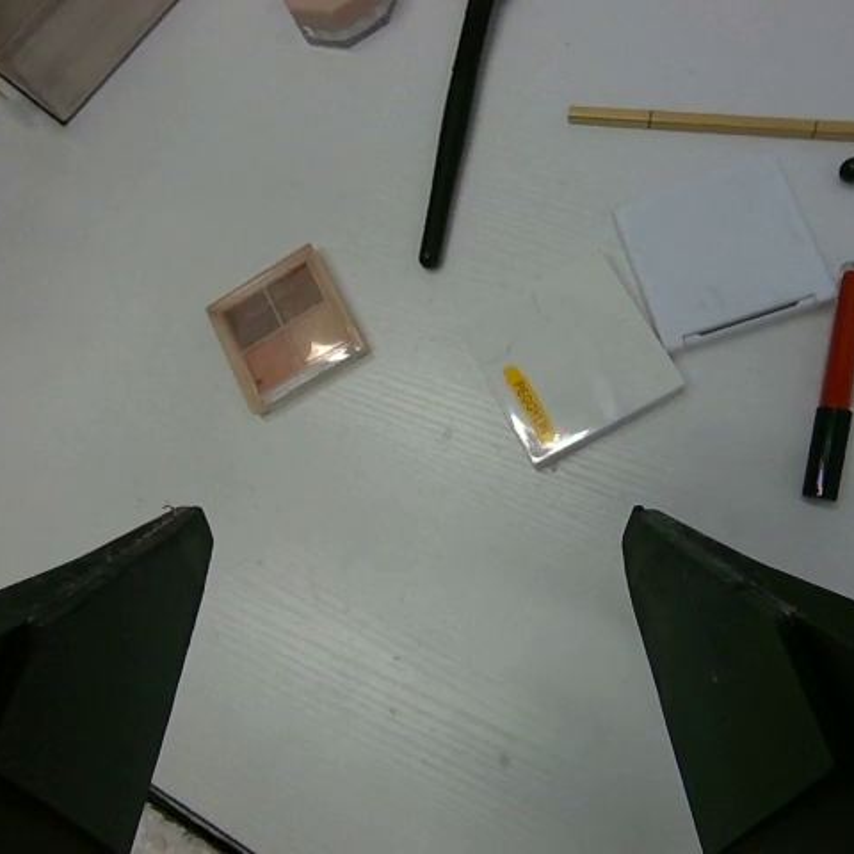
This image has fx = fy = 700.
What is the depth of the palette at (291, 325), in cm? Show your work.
True size ≈ 6.8 cm
Edges: (230, 364), (339, 296)
Size in the image = √((339 − 230)² + (364 − 296)²) = 128 px
Depth = focal length × true size ÷ size in the image = 700 × 6.8 ÷ 128 = 37.2 cm
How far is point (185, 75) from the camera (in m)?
0.420
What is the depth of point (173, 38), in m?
0.428
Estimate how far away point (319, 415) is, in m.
0.356
